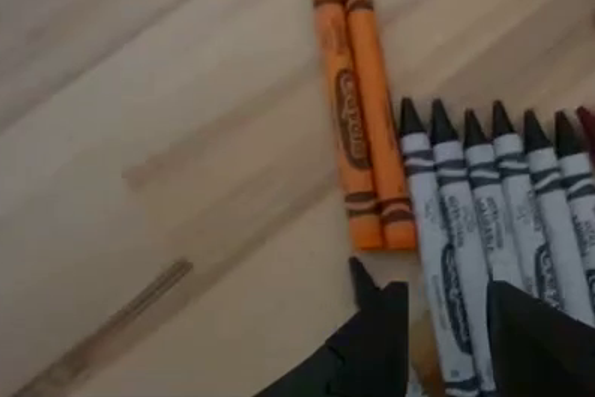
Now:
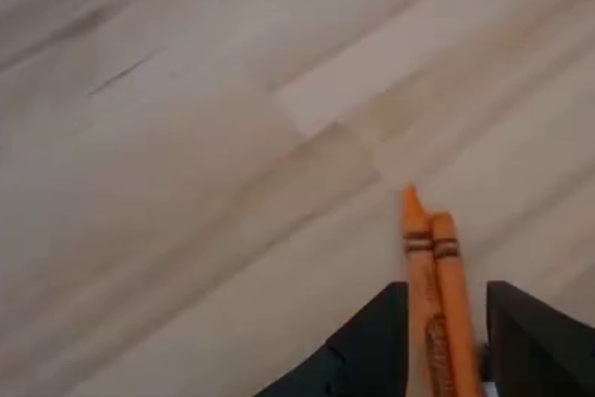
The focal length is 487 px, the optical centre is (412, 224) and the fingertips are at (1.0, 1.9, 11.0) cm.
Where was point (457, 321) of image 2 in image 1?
[371, 77]
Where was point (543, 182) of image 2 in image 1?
out of view
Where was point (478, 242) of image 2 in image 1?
[395, 4]
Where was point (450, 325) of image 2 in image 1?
[362, 81]
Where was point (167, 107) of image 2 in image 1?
out of view
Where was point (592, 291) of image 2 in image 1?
[521, 51]
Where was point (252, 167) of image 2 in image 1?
out of view
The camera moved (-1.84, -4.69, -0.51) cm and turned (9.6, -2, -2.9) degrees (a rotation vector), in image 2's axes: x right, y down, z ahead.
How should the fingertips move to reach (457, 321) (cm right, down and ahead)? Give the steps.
In image 1: (371, 77)
Lens distortion: small
Corrected for the turn = (371, 77) rotated by (-9.6, 2, 2.9) degrees = (394, 161)
Disparity in y = 161 − 321 = -160 px
Pixels from centre = 161 − 224 = -63 px
Depth = (focal length × move down − pixels from centre × move ahead) / disparity = (487 × (-4.69) − (-63) × (-0.51)) / (-160) = (-2284.03 − 32.13) / (-160) = -2316.16 / (-160) = 14.5 cm
Right of the camera = (x − centre x) × depth / focal length = (457 − 412) × 14.5 / 487 = 1.3 cm
Down from the camera = (y − centre y) × depth / focal length = (321 − 224) × 14.5 / 487 = 2.9 cm
Offset = (right, down, depth) − fingertips = (1.3, 2.9, 14.5) − (1.0, 1.9, 11.0) = (0.3, 1.0, 3.5) cm
If I closed now, would that point be between the fingertips? no
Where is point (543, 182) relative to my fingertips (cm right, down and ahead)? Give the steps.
In image 1: out of view, so can't triangulate
Depth by eye ≈ 16.5 cm
Right of the camera = (x − centre x) × depth / focal length = (543 − 412) × 16.5 / 487 = 4.4 cm
Down from the camera = (y − centre y) × depth / focal length = (182 − 224) × 16.5 / 487 = -1.4 cm
Offset = (right, down, depth) − fingertips = (4.4, -1.4, 16.5) − (1.0, 1.9, 11.0) = (3.4, -3.3, 5.5) cm
If I closed now, would that point be between the fingertips? no
